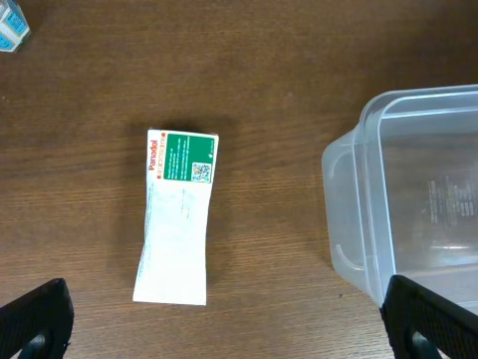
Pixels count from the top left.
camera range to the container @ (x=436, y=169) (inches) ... 11
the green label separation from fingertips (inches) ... 6
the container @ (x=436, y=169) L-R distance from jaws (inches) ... right 7
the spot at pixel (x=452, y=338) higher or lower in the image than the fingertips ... lower
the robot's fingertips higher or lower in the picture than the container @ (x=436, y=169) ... lower
